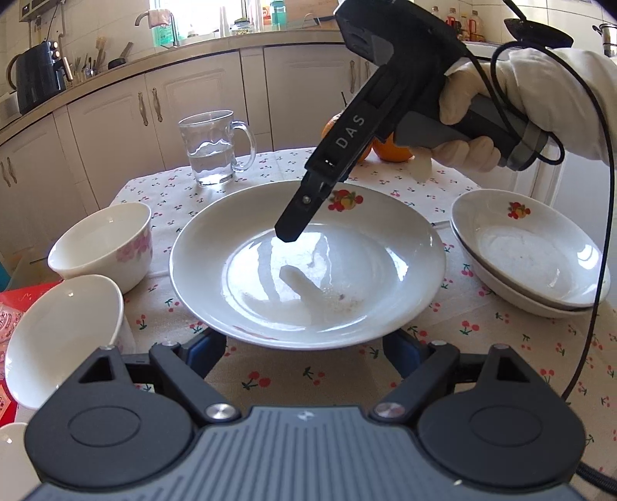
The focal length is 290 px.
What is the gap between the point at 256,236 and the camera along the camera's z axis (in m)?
0.22

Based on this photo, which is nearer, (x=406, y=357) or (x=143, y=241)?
(x=406, y=357)

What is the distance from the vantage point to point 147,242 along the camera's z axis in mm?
219

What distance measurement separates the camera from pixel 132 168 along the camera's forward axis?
3.268 feet

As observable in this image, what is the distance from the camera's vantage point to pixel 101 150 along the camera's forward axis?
2.968ft

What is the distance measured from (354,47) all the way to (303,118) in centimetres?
96.1

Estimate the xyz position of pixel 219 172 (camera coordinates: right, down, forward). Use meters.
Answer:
(-0.121, -0.121, 0.377)

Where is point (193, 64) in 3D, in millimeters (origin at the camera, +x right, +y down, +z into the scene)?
(-414, -715, 820)

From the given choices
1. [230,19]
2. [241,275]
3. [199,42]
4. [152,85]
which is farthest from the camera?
[230,19]

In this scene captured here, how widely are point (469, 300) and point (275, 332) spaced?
155 millimetres

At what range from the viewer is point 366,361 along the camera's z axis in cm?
16.8

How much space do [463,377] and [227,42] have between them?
3.650 feet

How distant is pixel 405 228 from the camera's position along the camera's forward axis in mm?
196

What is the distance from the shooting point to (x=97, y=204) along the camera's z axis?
103.2cm

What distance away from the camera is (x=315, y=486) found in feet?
0.13

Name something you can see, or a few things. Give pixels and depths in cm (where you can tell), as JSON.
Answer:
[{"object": "plain white bowl", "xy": [61, 335]}, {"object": "large white plate", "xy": [308, 266], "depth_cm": 19.9}, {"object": "pink-flowered bowl", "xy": [106, 243], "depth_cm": 24.1}]

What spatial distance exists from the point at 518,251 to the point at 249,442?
28.6 centimetres

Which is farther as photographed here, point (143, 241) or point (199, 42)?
point (199, 42)
